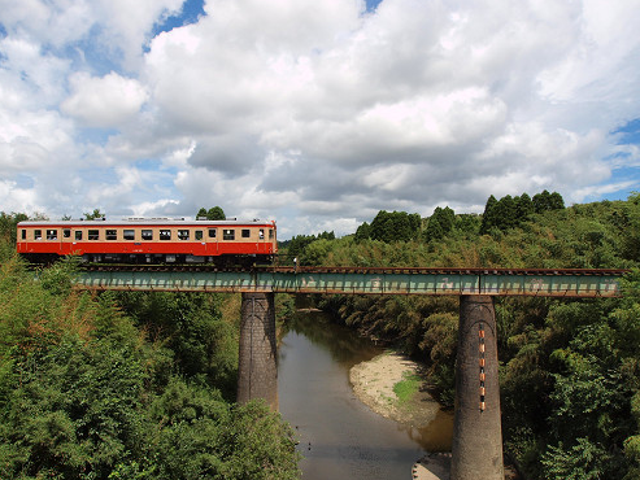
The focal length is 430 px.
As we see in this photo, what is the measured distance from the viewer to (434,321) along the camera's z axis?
31.6 m

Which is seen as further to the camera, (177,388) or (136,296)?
(136,296)

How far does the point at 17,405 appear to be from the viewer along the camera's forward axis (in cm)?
1224

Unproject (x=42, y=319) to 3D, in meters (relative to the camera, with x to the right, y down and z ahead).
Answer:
(-9.57, 2.77, 15.24)

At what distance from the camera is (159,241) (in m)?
23.1

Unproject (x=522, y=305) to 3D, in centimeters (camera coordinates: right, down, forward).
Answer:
(1256, 408, 2596)

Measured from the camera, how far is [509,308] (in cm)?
2763

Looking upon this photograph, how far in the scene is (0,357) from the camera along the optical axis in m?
13.7

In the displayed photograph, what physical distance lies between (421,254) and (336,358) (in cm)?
1340

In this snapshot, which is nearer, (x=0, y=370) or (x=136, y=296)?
(x=0, y=370)

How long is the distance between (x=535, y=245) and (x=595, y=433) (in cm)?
1489

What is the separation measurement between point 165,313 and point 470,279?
57.9 ft

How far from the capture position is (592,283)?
18699 mm

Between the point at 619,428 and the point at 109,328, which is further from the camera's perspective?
the point at 109,328

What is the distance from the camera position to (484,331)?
1897cm

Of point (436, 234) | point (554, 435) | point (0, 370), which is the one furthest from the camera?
point (436, 234)

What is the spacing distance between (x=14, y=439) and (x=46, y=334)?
3.60m

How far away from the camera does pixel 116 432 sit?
1227 cm

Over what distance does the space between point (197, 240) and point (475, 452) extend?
1660 centimetres

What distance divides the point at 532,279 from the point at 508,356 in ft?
34.0

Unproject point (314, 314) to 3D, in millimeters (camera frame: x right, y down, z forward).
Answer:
(-690, 11216, 64195)

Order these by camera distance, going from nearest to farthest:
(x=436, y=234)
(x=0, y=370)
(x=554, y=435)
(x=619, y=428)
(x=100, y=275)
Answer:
(x=0, y=370)
(x=619, y=428)
(x=554, y=435)
(x=100, y=275)
(x=436, y=234)

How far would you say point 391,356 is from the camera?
4086 cm
